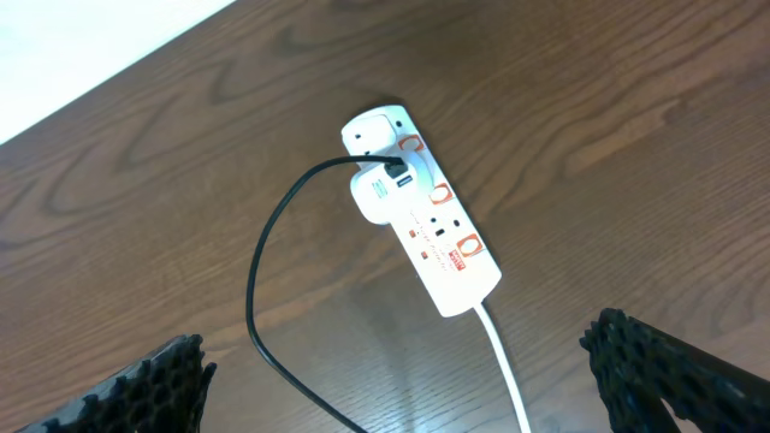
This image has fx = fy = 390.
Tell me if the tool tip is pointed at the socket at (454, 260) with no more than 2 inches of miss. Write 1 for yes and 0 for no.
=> 0
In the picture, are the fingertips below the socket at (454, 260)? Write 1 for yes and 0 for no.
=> 1
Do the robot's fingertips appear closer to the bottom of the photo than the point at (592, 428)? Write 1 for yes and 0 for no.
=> 0
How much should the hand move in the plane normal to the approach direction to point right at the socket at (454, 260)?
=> 2.5 inches to the right, 4.4 inches down
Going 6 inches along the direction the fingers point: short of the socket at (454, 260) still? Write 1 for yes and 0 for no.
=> 1
